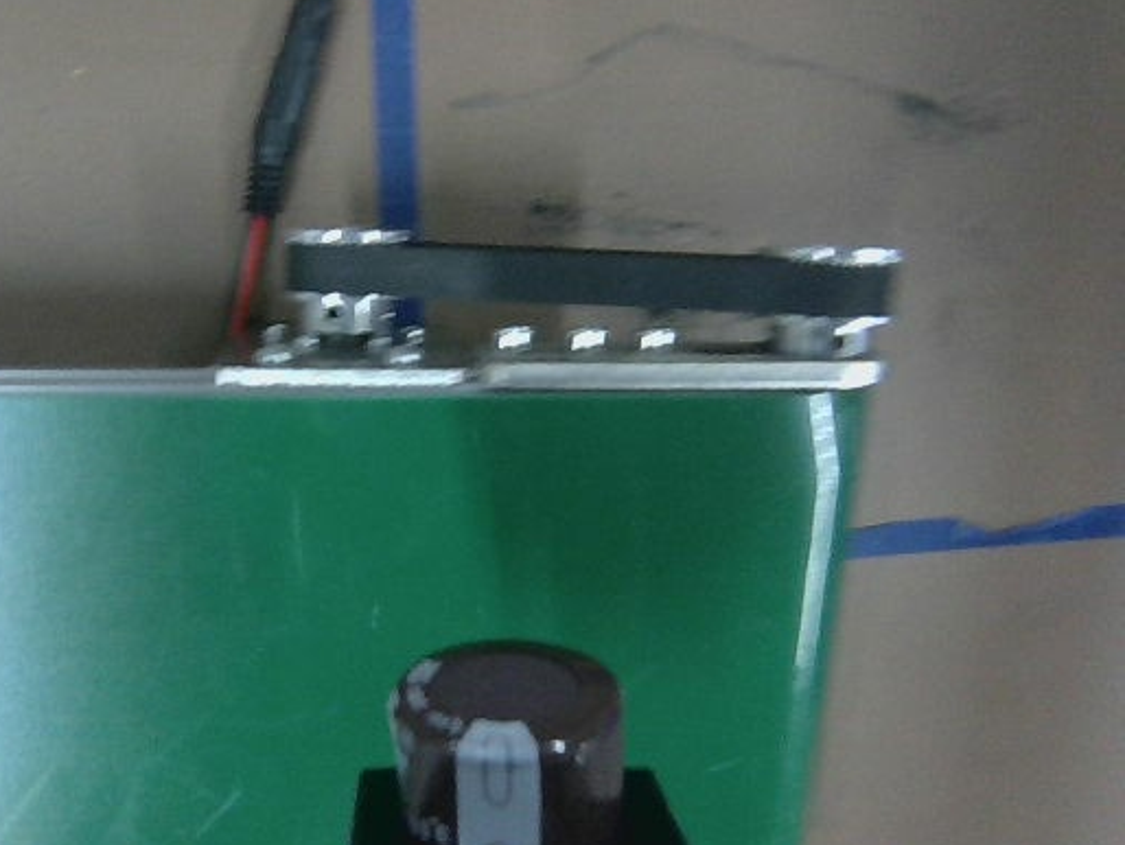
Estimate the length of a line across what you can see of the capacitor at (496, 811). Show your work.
True size ≈ 2.8 cm
Opposite edges: (406, 811), (620, 811)
Apparent size = 620 - 406 = 214 px
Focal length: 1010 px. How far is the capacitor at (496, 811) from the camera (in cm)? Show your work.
Depth = focal length × true size / apparent size = 1010 × 2.8 / 214 = 13.2 cm
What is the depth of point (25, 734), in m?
0.239
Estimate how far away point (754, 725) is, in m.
0.254
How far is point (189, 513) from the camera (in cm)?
23.0
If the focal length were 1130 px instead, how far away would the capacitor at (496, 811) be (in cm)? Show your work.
Depth = focal length × true size / apparent size = 1130 × 2.8 / 214 = 14.8 cm
